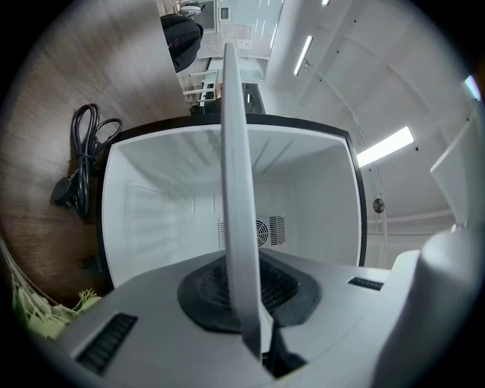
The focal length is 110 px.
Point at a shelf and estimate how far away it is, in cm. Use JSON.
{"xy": [230, 152], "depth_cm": 7.2}
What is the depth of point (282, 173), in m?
0.32
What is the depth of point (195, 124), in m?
0.13
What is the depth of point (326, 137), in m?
0.15
